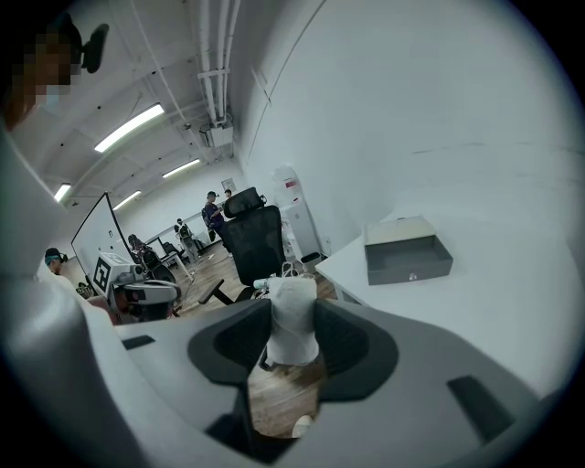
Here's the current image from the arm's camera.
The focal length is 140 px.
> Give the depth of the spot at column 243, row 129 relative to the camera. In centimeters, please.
About 233.5 cm.
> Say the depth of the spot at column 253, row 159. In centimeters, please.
The camera is 258.6 cm from the spot at column 253, row 159.
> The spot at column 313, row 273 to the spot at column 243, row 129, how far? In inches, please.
Approximately 116.9 in.
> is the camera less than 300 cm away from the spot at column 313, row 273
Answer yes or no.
yes
